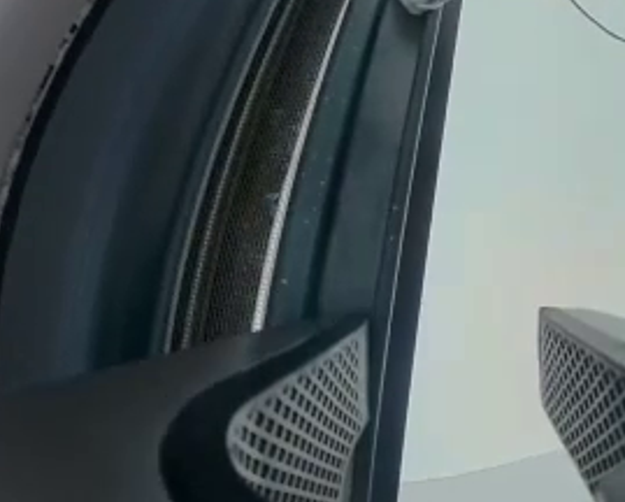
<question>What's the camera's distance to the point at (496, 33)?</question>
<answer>23.2cm</answer>
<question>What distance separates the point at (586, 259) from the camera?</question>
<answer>24.0cm</answer>
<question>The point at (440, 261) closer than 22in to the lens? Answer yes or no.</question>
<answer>yes</answer>
